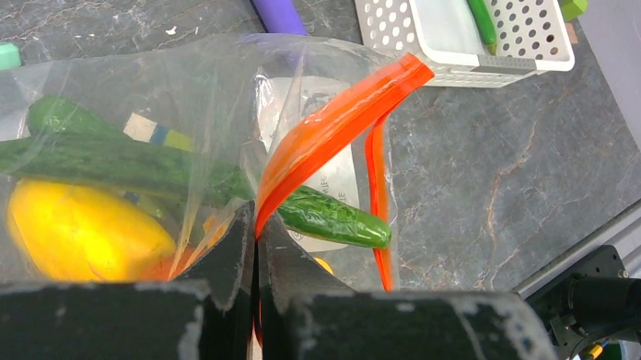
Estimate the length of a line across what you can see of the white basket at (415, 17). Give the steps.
Real span ≈ 21.6 cm
Opposite edges: (358, 14), (560, 14)
Apparent span = 560 − 358 = 202 px
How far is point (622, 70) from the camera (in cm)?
57.6
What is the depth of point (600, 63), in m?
0.59
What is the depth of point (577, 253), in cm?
47.1
